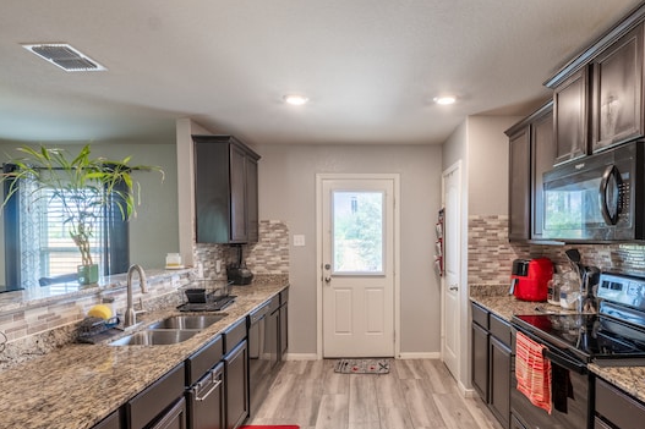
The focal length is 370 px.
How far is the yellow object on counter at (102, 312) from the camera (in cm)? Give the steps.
Edges: (87, 311), (113, 313)
Real size ≈ 13.5 cm
Size in pixels = √((113 − 87)² + (313 − 311)²) = 26 px
Distance from the camera = focal length × real size ÷ size in pixels = 370 × 13.5 ÷ 26 = 192.1 cm
